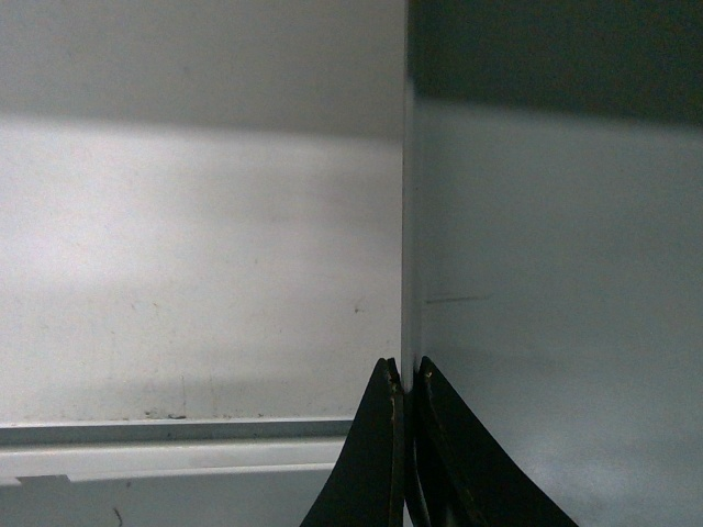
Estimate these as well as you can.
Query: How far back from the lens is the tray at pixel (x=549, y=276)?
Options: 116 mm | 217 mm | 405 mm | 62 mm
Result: 116 mm
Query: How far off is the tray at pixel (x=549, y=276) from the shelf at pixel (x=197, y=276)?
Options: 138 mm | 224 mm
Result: 138 mm
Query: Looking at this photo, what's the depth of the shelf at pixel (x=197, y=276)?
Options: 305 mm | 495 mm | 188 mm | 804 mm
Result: 188 mm
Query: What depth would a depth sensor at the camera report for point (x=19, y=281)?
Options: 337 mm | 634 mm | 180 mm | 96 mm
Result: 180 mm
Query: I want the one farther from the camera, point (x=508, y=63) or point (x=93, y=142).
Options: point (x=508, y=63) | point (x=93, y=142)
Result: point (x=93, y=142)
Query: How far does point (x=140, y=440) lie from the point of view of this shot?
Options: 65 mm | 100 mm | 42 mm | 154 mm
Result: 154 mm
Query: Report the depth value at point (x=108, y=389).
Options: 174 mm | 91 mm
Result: 174 mm
